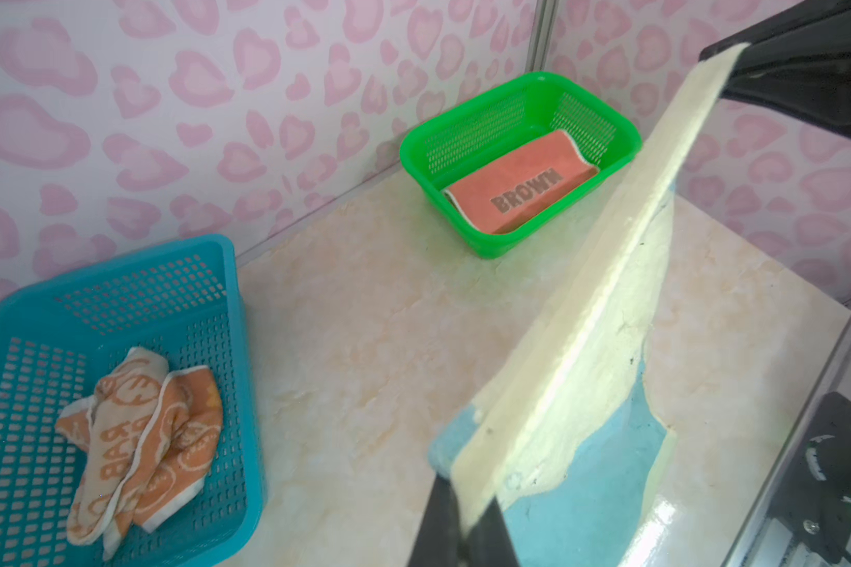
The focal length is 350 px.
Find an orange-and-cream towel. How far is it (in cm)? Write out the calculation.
Position in the image: (146, 428)
Edge pixels: (88, 397), (183, 505)
Apparent size = √((183 − 88)² + (505 − 397)²) = 144 px
Physical size ≈ 15.6 cm
Distance from the camera = focal length × physical size ÷ apparent size = 350 × 15.6 ÷ 144 = 37.9 cm
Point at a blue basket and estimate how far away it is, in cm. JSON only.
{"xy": [160, 298], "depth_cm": 48.0}
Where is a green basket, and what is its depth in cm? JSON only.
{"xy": [536, 104], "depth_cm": 70.6}
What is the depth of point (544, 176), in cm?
62.4
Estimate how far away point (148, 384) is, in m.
0.42
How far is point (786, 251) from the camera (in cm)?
64.1
